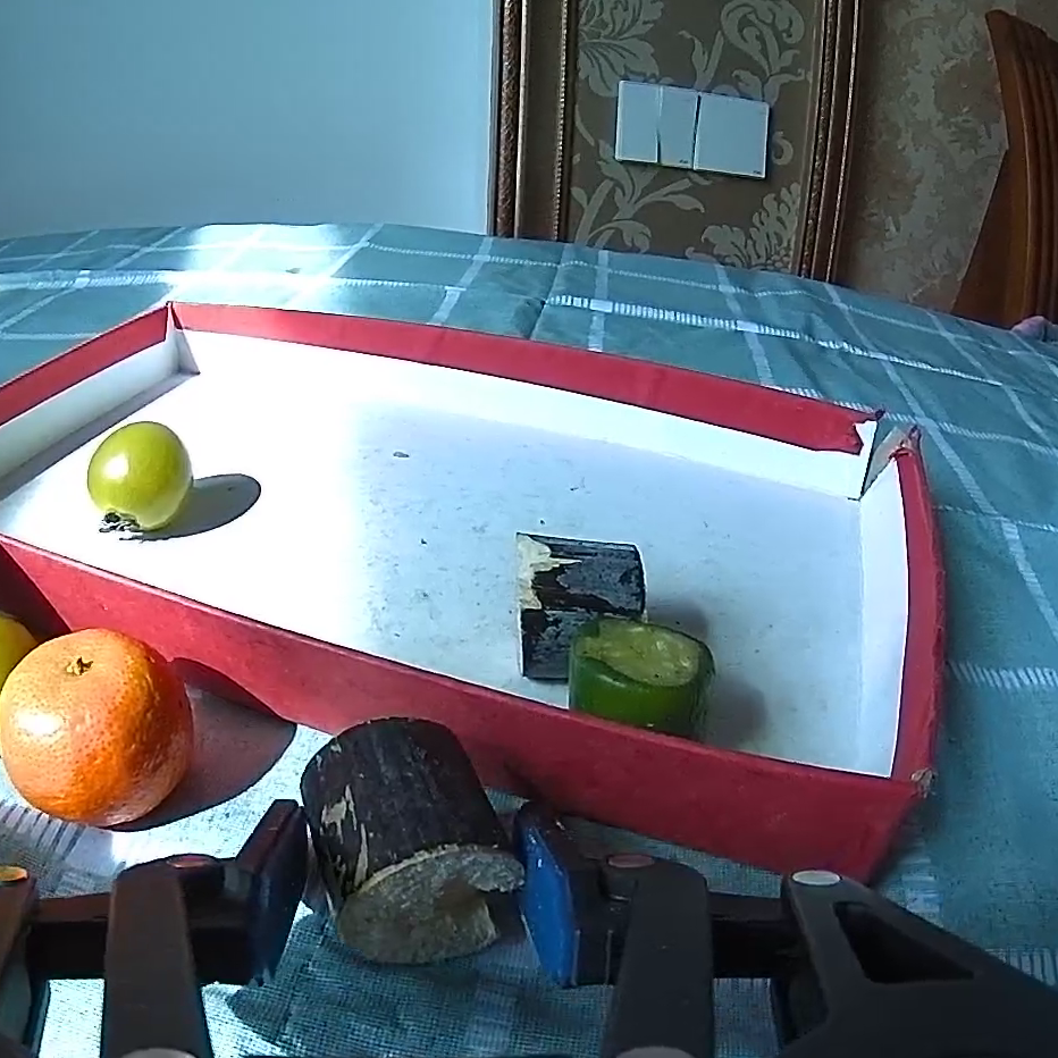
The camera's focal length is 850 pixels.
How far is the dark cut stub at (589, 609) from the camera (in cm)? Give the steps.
Real span ≈ 2.9 cm
Endpoints: (519, 609), (644, 609)
Span in the image = 644 − 519 = 125 px
Depth = focal length × real span / span in the image = 850 × 2.9 / 125 = 19.7 cm
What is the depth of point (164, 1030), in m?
0.06
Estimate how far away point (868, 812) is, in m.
0.14
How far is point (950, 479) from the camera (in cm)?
31.9
